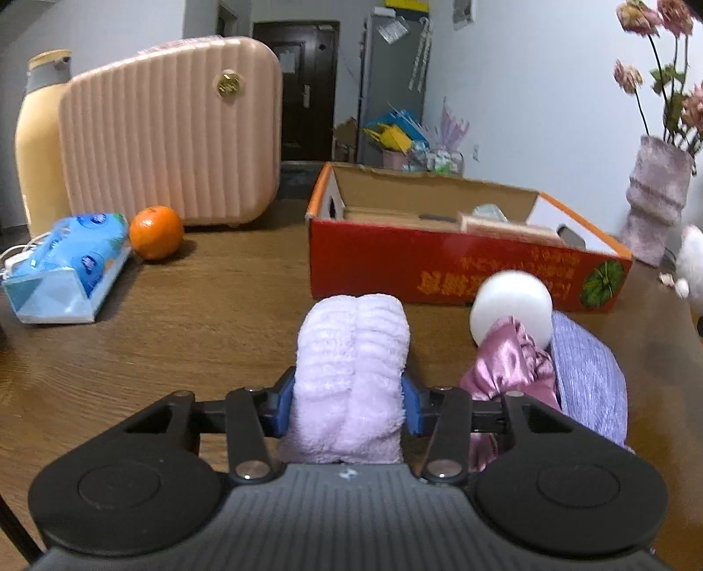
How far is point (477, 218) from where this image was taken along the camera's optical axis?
25.5 cm

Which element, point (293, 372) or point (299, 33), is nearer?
point (293, 372)

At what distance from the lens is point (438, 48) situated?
199.3 centimetres

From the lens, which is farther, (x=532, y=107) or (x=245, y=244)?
(x=532, y=107)

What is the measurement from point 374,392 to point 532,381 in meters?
0.09

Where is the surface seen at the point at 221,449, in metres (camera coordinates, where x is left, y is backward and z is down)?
(0.066, -0.148, 0.081)

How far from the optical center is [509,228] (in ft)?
0.82

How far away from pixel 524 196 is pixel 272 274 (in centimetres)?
38.3

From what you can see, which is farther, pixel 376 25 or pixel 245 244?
pixel 376 25

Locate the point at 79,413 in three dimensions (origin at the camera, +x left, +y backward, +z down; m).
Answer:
(0.172, -0.144, 0.076)

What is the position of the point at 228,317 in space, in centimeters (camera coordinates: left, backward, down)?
(9.4, -24.3, 1.9)

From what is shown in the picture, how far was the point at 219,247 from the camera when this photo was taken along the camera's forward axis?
344mm

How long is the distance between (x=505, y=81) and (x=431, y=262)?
1.56 meters

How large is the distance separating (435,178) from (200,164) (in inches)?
12.01

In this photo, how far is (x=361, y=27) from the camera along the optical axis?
3301 millimetres

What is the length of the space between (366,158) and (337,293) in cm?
278.6

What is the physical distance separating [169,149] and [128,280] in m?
0.15

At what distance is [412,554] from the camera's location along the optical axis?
0.04 metres

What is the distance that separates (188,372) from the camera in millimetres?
191

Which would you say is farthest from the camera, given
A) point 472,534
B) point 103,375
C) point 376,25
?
point 376,25

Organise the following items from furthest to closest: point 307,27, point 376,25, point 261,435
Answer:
point 307,27 > point 376,25 > point 261,435

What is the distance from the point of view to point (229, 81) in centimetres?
27.7

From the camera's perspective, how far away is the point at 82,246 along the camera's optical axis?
0.710 ft
